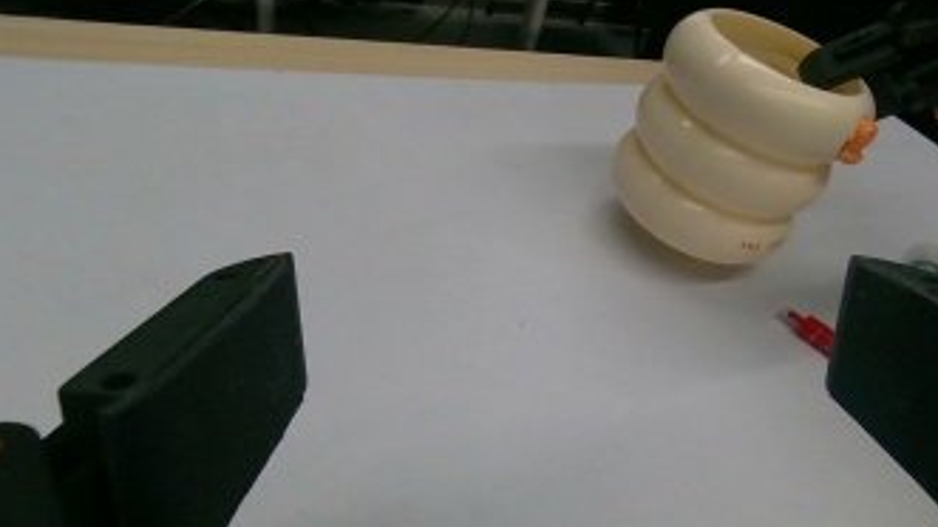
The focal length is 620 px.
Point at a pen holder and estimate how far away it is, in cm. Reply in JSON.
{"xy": [732, 143], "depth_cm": 28.1}
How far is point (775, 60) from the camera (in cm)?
33.1
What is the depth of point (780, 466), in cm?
25.2
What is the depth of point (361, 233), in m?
0.291
